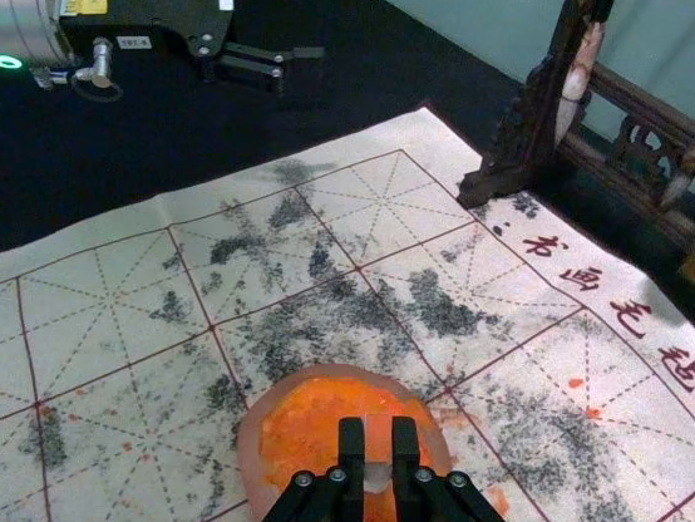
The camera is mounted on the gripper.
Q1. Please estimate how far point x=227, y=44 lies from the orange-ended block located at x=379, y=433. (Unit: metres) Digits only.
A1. 0.235

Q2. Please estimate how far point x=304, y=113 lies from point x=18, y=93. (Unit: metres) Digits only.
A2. 0.283

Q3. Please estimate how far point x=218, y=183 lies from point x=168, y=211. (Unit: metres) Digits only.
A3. 0.045

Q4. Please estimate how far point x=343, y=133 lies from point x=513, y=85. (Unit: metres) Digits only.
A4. 0.181

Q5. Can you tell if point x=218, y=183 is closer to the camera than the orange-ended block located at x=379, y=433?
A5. No

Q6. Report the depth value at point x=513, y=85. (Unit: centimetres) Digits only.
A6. 47.6

